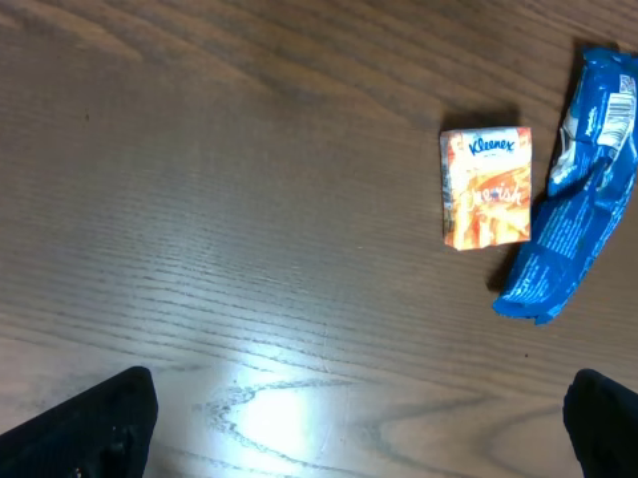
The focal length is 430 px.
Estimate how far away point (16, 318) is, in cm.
25.5
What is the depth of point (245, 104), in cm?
25.5
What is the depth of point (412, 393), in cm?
32.3
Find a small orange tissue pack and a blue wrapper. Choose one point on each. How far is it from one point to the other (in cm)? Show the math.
Small orange tissue pack: at (485, 154), depth ≈ 26.1 cm
Blue wrapper: at (608, 120), depth ≈ 27.2 cm
Offset in the image plane ≈ 8.5 cm
Depth offset = 27.2 − 26.1 = 1.1 cm
Straight-line distance = √(offset in the image plane² + depth offset²) = √(8.5² + 1.1²) = 8.6 cm
